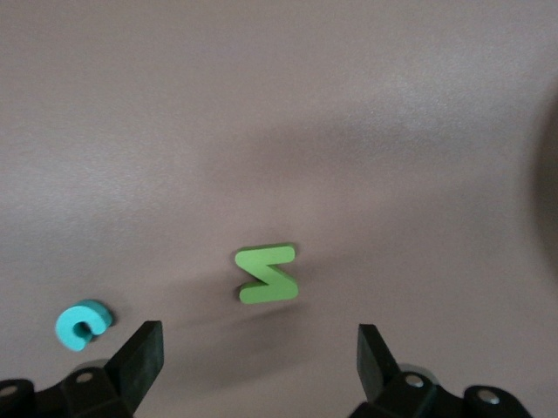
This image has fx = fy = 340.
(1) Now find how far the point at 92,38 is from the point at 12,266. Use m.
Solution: They're about 0.126 metres apart.
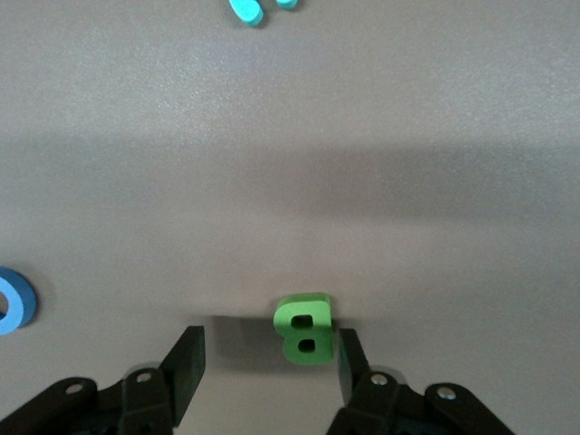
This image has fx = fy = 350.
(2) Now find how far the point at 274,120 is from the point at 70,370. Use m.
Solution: They're about 0.160 metres apart.
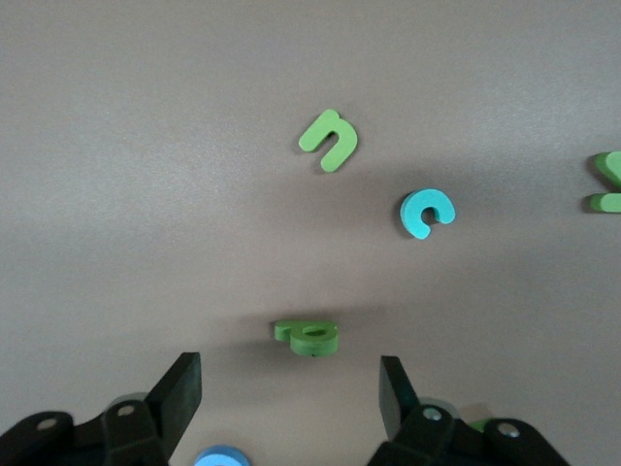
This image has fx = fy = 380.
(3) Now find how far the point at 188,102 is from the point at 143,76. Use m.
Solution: They're about 0.025 metres apart.
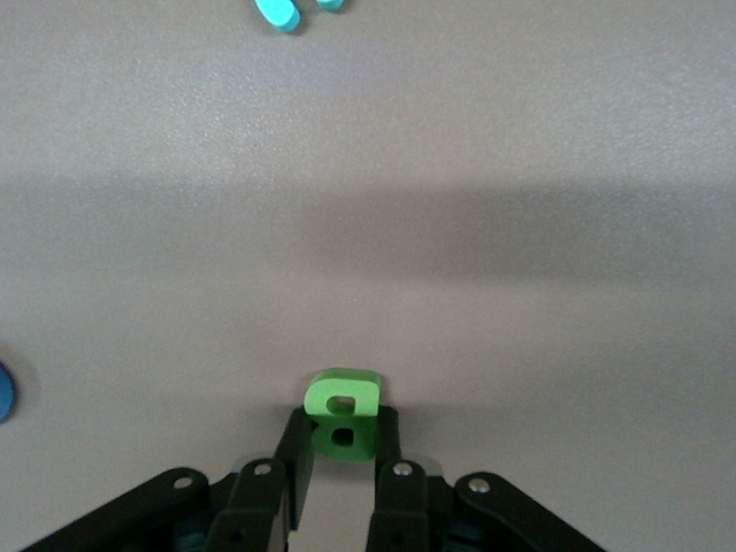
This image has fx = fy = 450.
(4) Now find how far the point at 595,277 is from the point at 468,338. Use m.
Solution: They're about 0.044 metres apart.
